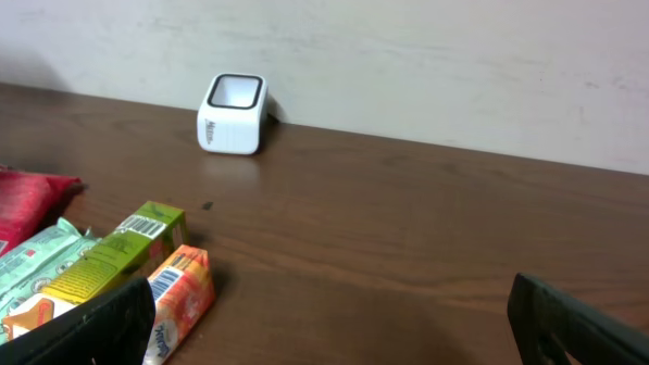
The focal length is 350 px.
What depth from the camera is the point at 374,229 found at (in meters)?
0.386

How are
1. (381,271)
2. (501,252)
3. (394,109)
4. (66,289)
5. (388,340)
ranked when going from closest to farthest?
(66,289) → (388,340) → (381,271) → (501,252) → (394,109)

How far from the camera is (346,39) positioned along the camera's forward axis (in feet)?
1.767

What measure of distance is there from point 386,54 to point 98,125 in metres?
0.470

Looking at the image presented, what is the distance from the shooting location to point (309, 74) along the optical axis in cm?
57.7

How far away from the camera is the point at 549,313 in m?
0.081

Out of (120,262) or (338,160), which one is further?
(338,160)

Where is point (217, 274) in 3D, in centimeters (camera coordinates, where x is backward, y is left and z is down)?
(-31.6, 9.5, 8.2)

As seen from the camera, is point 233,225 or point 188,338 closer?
point 188,338

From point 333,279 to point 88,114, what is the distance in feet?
1.751

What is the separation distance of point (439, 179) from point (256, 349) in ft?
1.115

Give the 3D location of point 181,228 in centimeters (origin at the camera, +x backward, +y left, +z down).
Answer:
(-30.1, 12.2, 3.9)

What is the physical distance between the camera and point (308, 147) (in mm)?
550

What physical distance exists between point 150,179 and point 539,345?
0.446 metres

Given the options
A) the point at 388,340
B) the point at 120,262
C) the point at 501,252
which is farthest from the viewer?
the point at 501,252

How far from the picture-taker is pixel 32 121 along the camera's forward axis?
1.833ft

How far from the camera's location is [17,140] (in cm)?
49.9

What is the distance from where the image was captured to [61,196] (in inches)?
15.59

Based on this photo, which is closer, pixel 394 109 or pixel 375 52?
pixel 375 52

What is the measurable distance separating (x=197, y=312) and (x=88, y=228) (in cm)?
17.6

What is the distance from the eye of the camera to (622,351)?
6.2cm

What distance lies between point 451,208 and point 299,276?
218 mm

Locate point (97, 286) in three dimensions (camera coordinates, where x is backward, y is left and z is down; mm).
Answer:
(-225, 145, 66)
